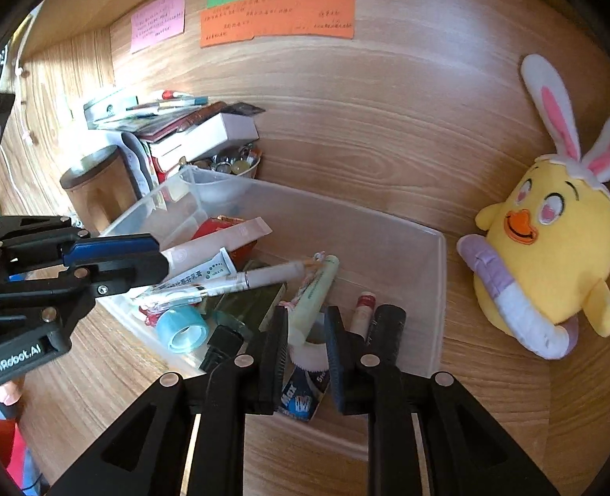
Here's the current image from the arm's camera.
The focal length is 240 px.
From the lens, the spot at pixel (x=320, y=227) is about 21.3 centimeters away.
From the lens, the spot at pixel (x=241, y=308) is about 15.9 centimeters away.
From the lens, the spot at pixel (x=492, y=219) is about 21.7 centimeters away.
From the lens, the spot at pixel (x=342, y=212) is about 19.2 centimeters away.
